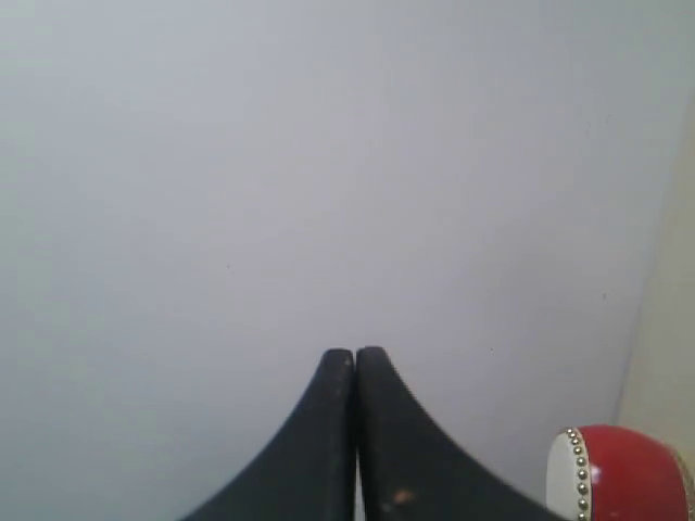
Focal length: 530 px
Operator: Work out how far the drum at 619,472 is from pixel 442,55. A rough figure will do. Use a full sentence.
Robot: The real-world distance between the drum at 619,472 and pixel 442,55 is approximately 45 centimeters.
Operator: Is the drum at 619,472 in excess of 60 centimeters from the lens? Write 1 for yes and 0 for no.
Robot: 0
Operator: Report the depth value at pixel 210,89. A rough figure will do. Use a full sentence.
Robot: The distance from the camera to pixel 210,89 is 60 centimeters.
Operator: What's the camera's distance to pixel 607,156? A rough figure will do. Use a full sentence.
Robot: In camera coordinates, pixel 607,156 has a depth of 61 centimeters.
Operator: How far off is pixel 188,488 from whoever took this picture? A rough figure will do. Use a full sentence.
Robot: Pixel 188,488 lies at roughly 71 centimeters from the camera.
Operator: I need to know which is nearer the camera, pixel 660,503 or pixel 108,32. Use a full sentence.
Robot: Of pixel 660,503 and pixel 108,32, nearest the camera position is pixel 660,503.
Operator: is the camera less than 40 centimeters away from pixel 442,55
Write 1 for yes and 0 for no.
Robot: 0
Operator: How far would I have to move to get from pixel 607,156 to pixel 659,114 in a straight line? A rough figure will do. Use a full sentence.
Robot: The real-world distance between pixel 607,156 and pixel 659,114 is approximately 7 centimeters.
